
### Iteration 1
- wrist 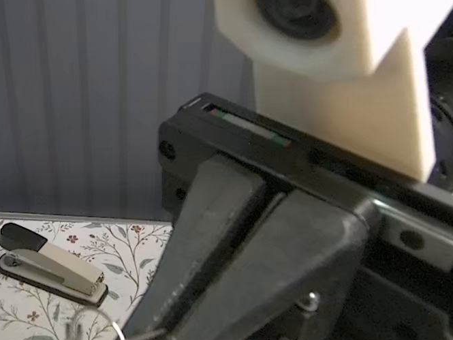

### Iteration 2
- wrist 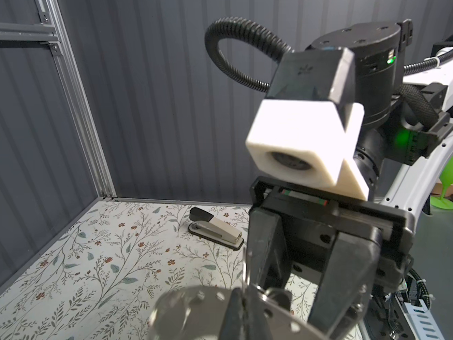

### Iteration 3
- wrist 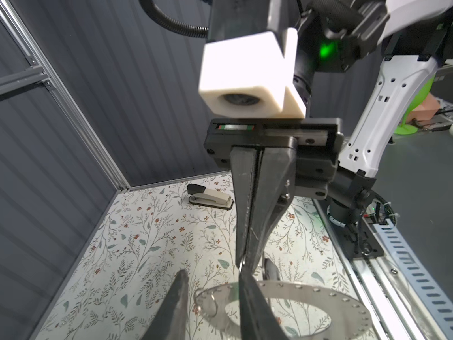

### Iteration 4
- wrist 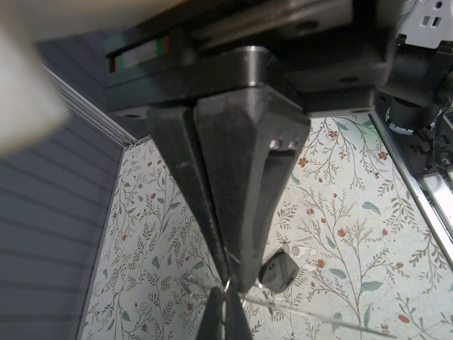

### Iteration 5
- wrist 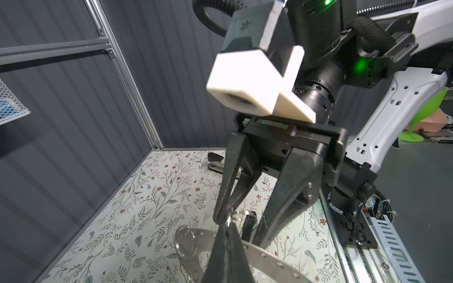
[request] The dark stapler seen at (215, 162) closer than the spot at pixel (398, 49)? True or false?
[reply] false
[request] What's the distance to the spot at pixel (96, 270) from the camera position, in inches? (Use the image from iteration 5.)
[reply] 15.7 inches
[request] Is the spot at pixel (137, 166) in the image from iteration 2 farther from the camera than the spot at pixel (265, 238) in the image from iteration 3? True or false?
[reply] true
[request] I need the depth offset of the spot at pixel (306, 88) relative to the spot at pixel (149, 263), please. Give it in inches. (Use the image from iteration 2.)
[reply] -18.1 inches
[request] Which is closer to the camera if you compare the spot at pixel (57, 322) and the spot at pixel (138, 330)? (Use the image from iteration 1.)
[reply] the spot at pixel (138, 330)
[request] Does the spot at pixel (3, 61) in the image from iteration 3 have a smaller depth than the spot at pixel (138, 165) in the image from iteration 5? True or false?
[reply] true
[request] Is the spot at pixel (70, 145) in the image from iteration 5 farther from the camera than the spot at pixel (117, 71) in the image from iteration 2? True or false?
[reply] false
